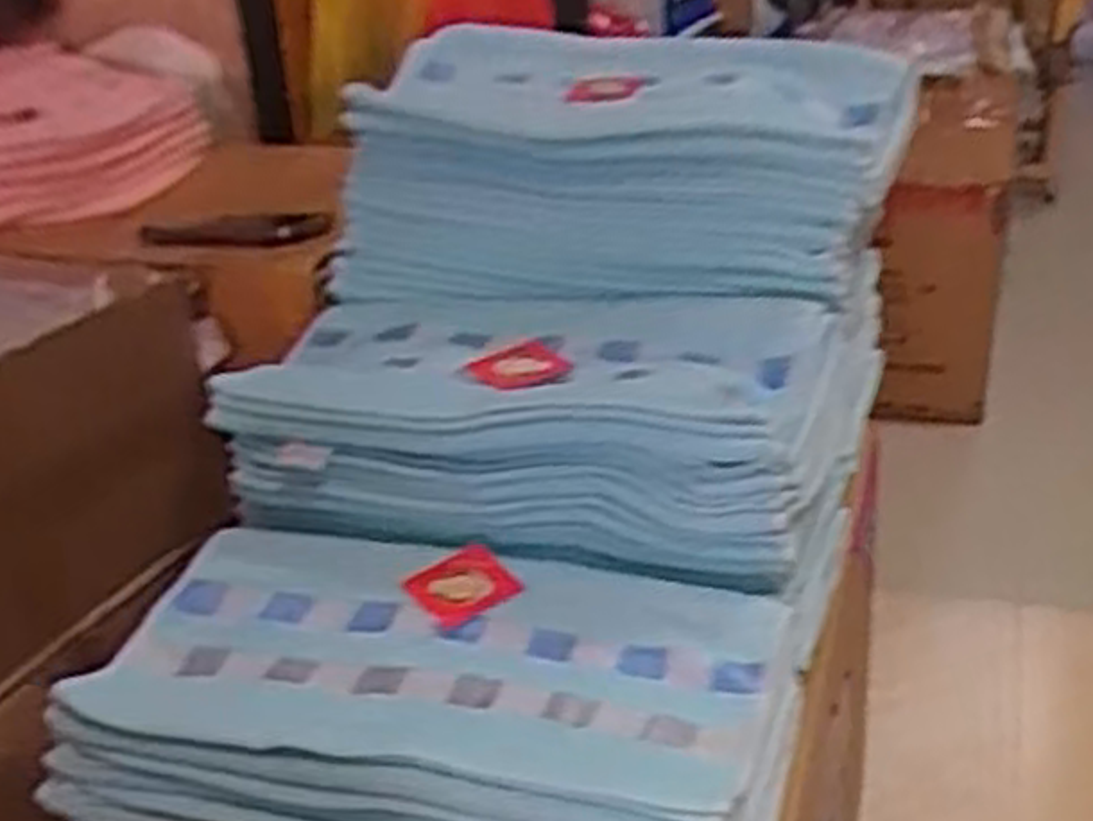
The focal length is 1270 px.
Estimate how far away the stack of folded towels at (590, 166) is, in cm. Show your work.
Opposite edges: (344, 126), (909, 134)
True size: about 38.3 cm
Apparent size = sqrt((909 - 344)^2 + (134 - 126)^2) = 565 px
Distance from the camera = focal length * true size / apparent size = 1270 * 38.3 / 565 = 86.1 cm
